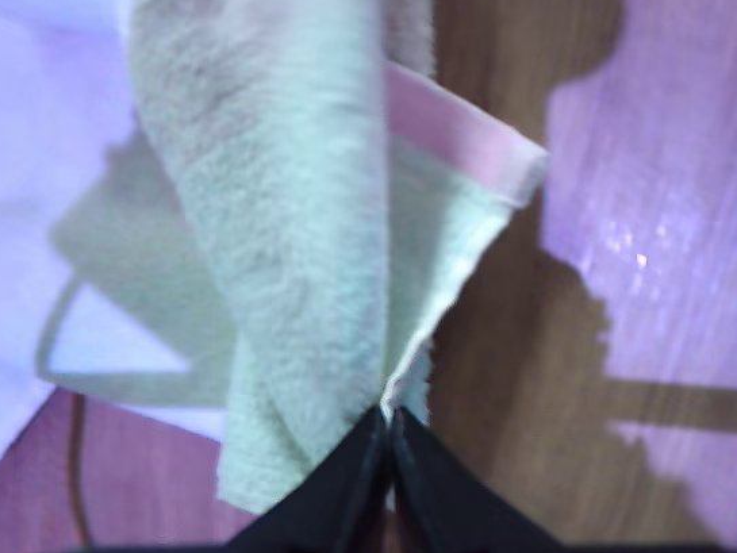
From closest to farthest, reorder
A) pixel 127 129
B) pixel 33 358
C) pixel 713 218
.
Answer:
pixel 713 218 < pixel 127 129 < pixel 33 358

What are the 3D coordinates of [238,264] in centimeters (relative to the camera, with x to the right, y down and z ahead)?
(-2.9, -0.3, 13.6)

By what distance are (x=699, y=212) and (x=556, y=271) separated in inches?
1.21

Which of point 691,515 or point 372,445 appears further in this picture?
point 691,515

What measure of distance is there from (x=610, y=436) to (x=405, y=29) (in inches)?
4.03

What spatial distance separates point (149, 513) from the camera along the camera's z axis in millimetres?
182

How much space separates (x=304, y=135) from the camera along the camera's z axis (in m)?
0.125

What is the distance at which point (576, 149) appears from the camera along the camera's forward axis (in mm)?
133

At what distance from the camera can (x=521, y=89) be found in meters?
0.134

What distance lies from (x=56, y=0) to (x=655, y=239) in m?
0.151

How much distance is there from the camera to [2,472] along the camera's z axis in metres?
0.195

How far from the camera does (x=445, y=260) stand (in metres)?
0.135

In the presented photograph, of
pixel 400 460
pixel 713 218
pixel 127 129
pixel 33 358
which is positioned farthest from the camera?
pixel 33 358

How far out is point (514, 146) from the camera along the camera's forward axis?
128mm

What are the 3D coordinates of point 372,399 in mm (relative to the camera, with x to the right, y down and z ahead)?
(1, 25, 126)

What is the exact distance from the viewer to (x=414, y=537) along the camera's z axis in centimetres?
9.9

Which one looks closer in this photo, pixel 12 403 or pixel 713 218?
pixel 713 218

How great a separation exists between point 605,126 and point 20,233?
6.12 inches

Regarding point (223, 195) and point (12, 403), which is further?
point (12, 403)

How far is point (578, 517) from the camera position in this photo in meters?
0.148

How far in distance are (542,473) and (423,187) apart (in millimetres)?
75

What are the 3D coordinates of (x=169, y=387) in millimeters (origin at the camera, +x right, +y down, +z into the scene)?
(-55, 31, 170)

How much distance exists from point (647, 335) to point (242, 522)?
0.118 meters
